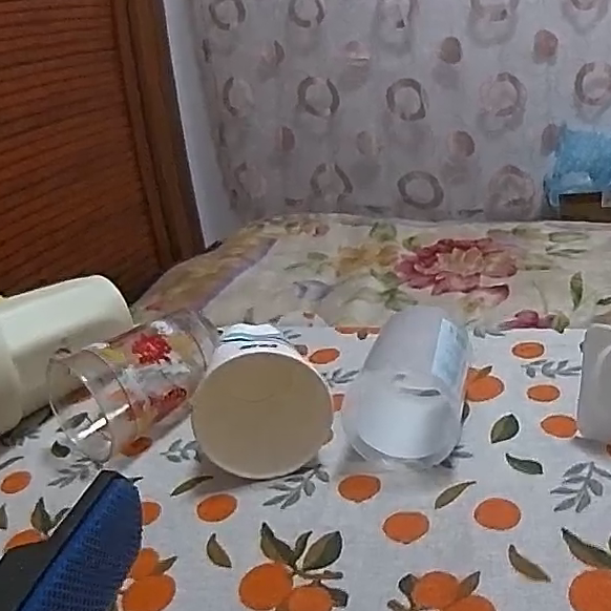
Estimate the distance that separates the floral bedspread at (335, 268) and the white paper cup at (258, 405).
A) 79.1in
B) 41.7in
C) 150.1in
B

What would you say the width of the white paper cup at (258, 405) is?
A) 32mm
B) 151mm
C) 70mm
C

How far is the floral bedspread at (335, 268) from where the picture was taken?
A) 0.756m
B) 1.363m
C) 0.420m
B

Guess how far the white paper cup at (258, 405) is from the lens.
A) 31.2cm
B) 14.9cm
A

